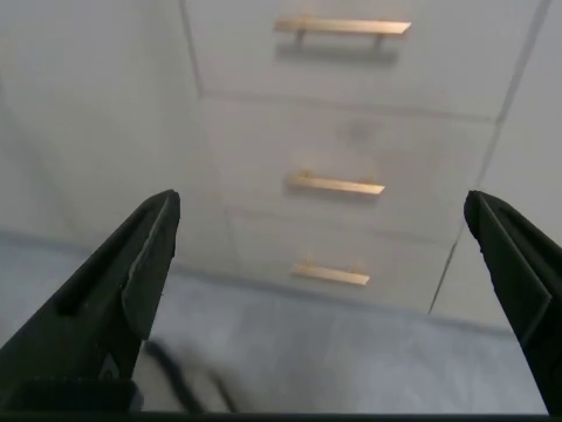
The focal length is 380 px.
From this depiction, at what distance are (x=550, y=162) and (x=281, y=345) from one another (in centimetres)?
58.2

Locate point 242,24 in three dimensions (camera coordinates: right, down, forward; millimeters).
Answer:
(-44, -219, 446)

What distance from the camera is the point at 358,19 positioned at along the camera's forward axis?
0.407 m

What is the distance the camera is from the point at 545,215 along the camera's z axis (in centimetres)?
51.4

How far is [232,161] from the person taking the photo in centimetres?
61.3

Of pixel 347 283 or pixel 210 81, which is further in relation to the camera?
pixel 347 283

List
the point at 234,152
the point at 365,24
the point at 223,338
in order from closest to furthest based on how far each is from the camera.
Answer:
the point at 365,24, the point at 234,152, the point at 223,338

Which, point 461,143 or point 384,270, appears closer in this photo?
point 461,143

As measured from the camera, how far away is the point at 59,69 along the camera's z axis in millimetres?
584

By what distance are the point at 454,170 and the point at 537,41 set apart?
177 millimetres

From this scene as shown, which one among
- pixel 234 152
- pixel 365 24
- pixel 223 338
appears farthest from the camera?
pixel 223 338

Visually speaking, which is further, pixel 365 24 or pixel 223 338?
pixel 223 338

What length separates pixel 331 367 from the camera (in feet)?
2.490

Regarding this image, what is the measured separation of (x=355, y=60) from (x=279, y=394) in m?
0.620

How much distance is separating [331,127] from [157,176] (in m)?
0.349

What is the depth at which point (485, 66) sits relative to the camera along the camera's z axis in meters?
0.403

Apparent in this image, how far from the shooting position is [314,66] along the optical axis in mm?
459

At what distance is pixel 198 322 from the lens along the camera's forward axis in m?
0.846

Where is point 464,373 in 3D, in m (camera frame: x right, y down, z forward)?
(0.358, 0.317, 0.728)

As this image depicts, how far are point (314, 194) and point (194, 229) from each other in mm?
293

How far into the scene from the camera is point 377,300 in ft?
2.578

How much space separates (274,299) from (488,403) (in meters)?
0.464

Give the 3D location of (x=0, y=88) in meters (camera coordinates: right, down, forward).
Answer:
(-0.470, -0.206, 0.655)
